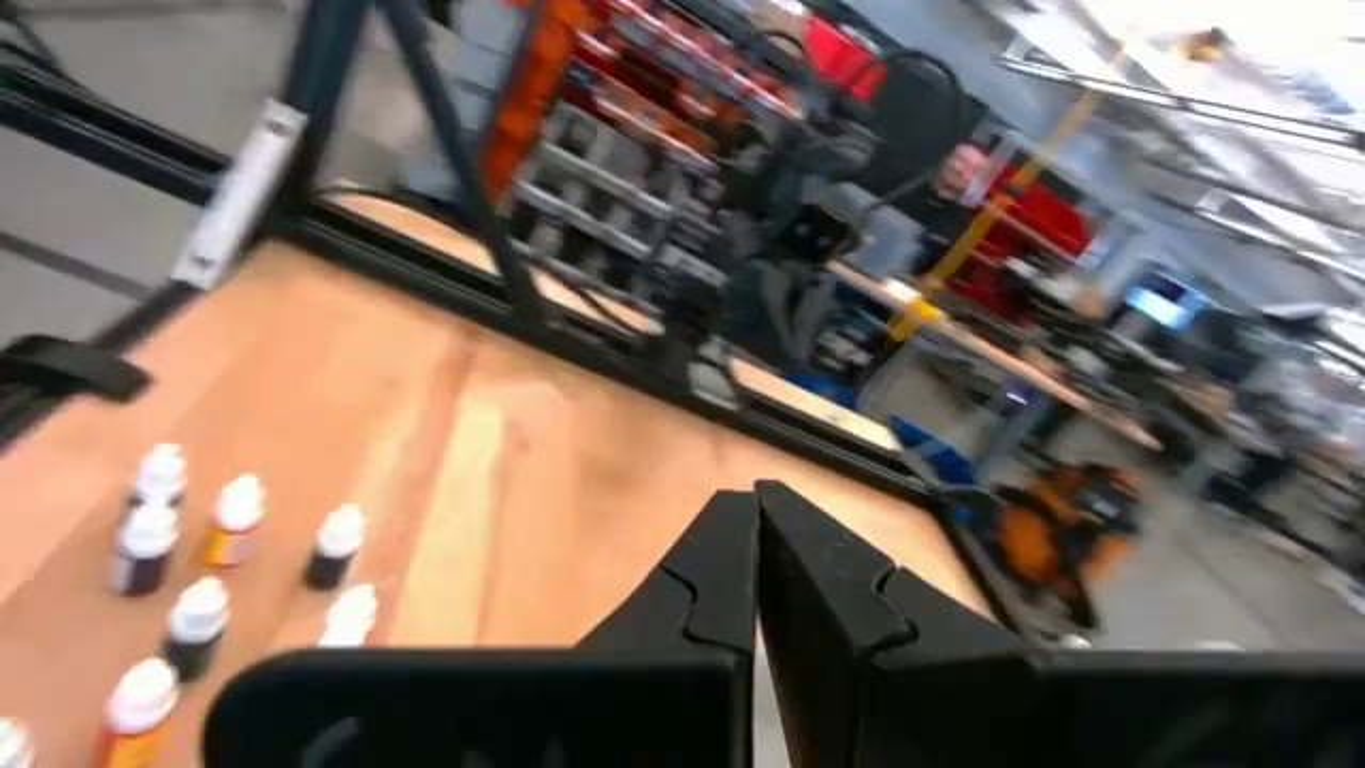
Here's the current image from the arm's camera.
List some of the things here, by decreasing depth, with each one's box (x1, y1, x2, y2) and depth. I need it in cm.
computer monitor: [1124, 273, 1207, 331]; 393.9 cm
red storage bin: [806, 17, 885, 102]; 203.6 cm
small dropper bottle: [305, 503, 365, 591]; 32.3 cm
small dropper bottle: [205, 474, 264, 567]; 30.8 cm
small dropper bottle: [128, 444, 188, 512]; 29.6 cm
small dropper bottle: [318, 585, 378, 649]; 28.8 cm
small dropper bottle: [111, 501, 179, 597]; 27.8 cm
small dropper bottle: [162, 576, 228, 683]; 26.1 cm
small dropper bottle: [96, 657, 179, 768]; 22.9 cm

